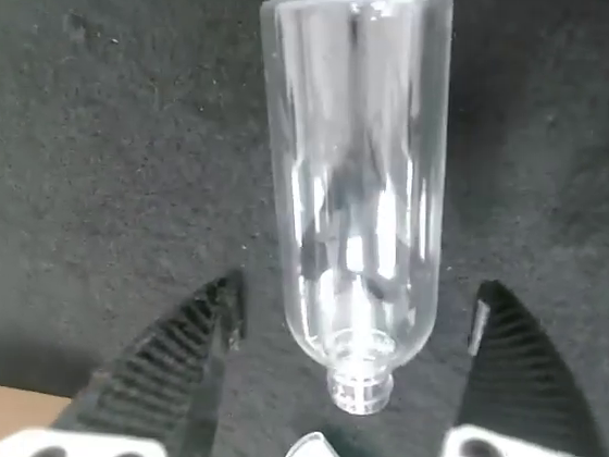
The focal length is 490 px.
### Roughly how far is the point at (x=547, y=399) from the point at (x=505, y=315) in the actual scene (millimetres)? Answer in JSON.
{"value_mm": 25}

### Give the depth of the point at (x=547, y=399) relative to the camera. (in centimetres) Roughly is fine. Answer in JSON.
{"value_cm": 9}

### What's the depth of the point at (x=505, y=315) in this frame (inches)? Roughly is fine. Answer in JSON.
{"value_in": 4}

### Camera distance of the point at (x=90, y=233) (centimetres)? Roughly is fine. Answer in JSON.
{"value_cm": 20}

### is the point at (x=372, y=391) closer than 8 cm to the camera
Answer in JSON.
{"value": false}

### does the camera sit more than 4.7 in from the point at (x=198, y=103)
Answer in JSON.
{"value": true}

